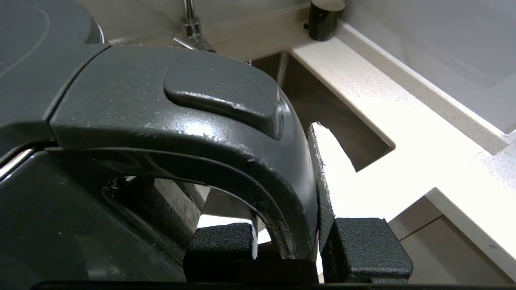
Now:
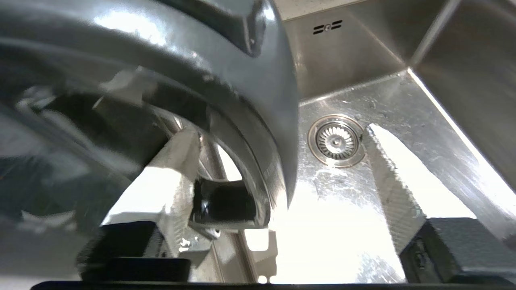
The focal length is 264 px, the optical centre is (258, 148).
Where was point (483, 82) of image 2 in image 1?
[307, 113]
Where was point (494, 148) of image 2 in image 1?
hidden
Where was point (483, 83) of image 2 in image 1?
[307, 113]
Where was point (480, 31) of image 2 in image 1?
[297, 85]
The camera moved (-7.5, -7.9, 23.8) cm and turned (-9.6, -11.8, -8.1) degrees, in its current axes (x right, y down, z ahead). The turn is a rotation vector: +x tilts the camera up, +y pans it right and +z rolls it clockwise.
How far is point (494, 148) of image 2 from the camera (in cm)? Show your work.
Same point in image 1: hidden, so can't triangulate
Depth by eye ≈ 46.5 cm
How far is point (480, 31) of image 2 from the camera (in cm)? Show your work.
Same point in image 1: (297, 85)
Lens distortion: small
Without the rotation = (297, 85) rotated by (9.6, 11.8, 8.1) degrees = (372, 42)
Parallax in x = 372 - 480 = -108 px
Pixels from centre = 372 - 258 = 114 px
Depth = (focal length * move right - pixels from centre * move ahead) / parallax = (264 * (-7.5) - 114 * 23.8) / (-108) = (-1980 - 2713.2) / (-108) = -4693.2 / (-108) = 43.5 cm
